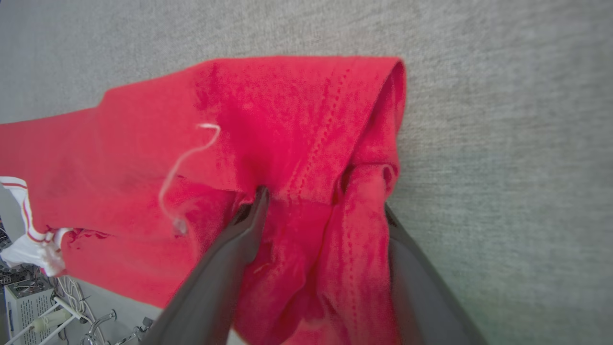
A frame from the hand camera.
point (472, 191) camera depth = 0.079 m.
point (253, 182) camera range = 0.102 m.
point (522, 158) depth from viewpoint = 0.072 m.
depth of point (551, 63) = 0.065 m.
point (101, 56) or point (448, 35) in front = Point (448, 35).
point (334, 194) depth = 0.090 m.
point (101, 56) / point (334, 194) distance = 0.194 m.
